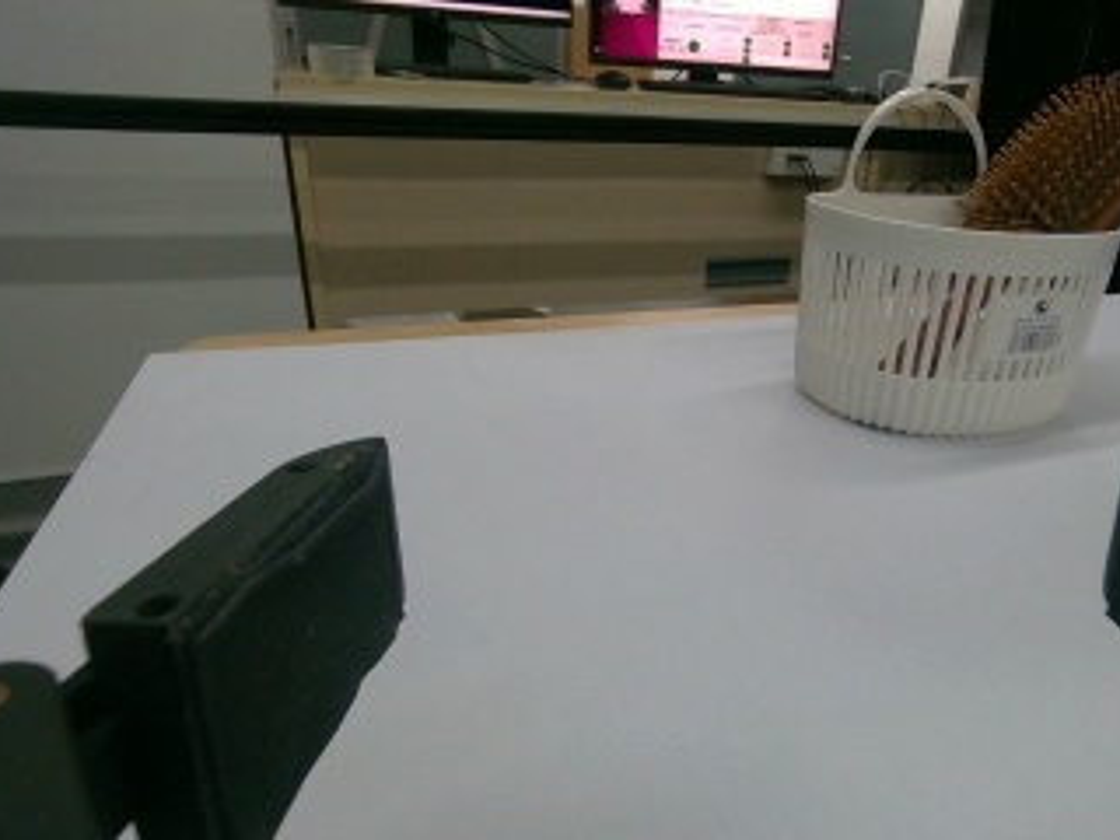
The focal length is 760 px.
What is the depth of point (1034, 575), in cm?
26.8
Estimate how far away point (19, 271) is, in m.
1.158
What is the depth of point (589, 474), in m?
0.318
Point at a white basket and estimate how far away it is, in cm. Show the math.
Pixel: (943, 306)
Edge pixels: (807, 224), (1091, 324)
Apparent size = √((1091 - 807)² + (324 - 224)²) = 301 px
Actual size ≈ 14.4 cm
Distance from the camera = focal length · actual size / apparent size = 760 · 14.4 / 301 = 36.4 cm
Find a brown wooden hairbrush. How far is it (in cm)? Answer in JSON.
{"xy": [1079, 166], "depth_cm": 38.7}
